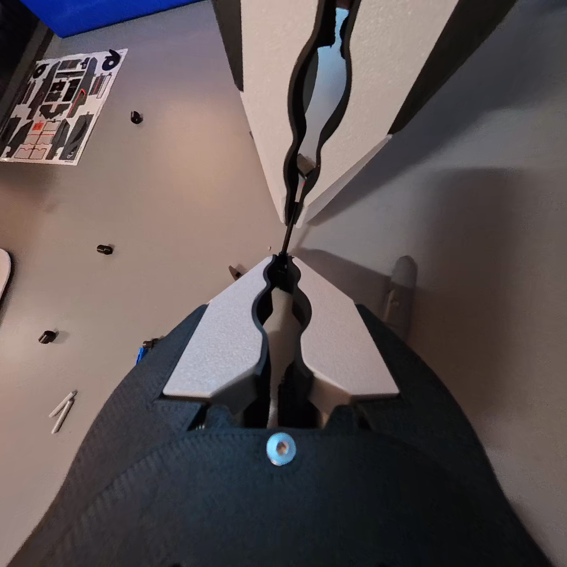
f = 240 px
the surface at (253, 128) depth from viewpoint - 3.9 in
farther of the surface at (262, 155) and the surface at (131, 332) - the surface at (131, 332)
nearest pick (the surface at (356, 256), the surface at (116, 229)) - the surface at (356, 256)
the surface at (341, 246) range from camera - 6.0 in
